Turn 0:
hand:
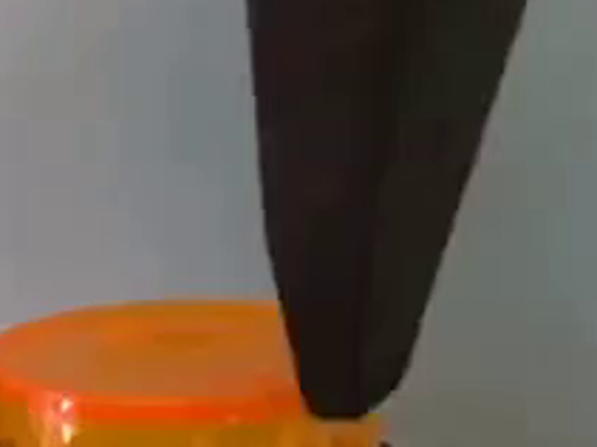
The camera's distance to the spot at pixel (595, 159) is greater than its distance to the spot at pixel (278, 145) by 5.4 centimetres.
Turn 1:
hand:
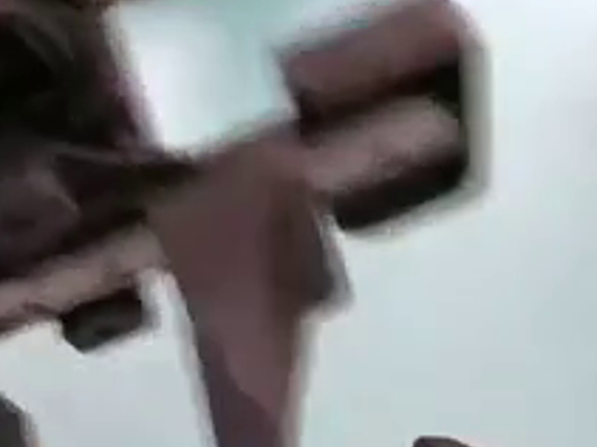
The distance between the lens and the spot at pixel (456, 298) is 42.1 centimetres.
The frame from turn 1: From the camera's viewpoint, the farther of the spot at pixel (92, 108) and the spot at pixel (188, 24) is the spot at pixel (188, 24).
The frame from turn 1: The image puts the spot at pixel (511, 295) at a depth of 42.3 centimetres.
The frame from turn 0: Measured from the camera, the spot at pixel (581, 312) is 12.4 centimetres away.
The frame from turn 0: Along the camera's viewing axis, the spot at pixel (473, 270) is 13.0 centimetres out.
